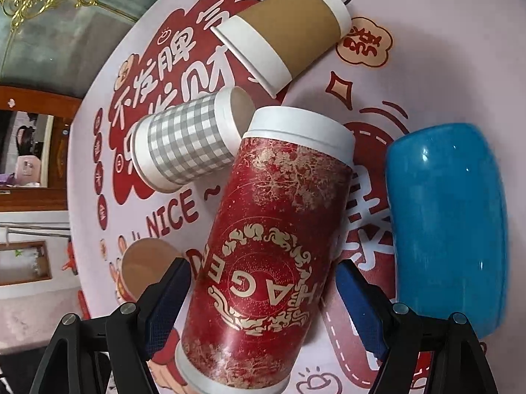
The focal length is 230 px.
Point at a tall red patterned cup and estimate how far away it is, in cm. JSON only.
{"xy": [271, 244], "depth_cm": 9.8}
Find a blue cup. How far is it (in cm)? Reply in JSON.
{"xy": [444, 187], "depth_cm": 7.2}
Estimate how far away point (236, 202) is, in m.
0.108
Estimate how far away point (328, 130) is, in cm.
10.1
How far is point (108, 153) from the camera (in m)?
0.325
